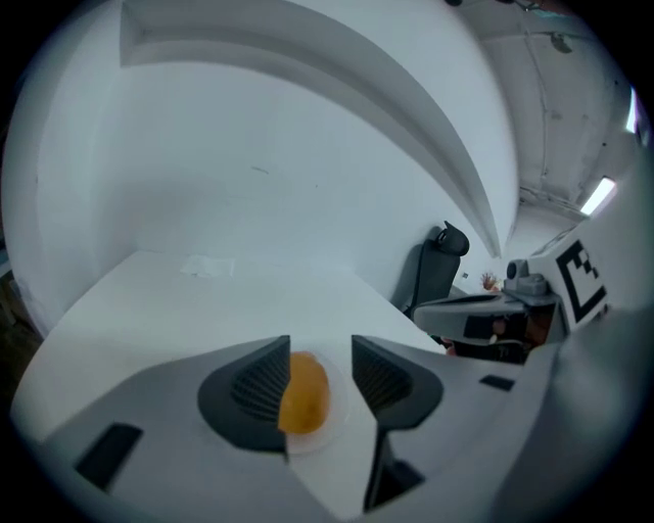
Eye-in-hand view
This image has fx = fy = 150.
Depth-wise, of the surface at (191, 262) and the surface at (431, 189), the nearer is the surface at (191, 262).
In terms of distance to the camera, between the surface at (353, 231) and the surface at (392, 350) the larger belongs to the surface at (353, 231).
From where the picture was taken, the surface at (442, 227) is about 34 inches away.
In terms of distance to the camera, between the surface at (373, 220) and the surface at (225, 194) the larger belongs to the surface at (373, 220).
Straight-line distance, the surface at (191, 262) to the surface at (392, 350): 20 inches.
